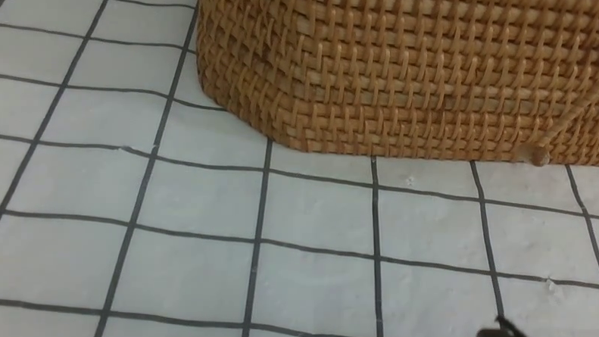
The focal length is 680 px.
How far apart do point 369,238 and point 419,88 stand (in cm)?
6.7

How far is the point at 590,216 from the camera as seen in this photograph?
0.307m

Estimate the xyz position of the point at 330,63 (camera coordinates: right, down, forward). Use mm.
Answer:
(13, -42, 279)

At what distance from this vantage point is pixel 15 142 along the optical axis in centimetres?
28.8

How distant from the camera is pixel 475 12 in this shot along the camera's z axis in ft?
0.878

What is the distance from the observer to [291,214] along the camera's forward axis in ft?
0.922

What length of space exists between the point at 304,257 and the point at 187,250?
0.045 meters

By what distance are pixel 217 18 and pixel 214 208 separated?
85 mm

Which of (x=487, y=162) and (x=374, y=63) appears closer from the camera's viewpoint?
(x=374, y=63)

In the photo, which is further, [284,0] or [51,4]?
[51,4]

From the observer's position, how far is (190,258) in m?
0.257

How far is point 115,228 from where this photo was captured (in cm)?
26.3

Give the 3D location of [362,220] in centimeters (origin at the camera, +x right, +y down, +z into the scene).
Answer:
(2.6, 2.2, 28.5)

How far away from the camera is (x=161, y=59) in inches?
13.62

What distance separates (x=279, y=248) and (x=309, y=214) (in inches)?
0.91

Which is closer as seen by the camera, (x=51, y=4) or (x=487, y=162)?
(x=487, y=162)

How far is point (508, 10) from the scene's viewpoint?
10.55 inches
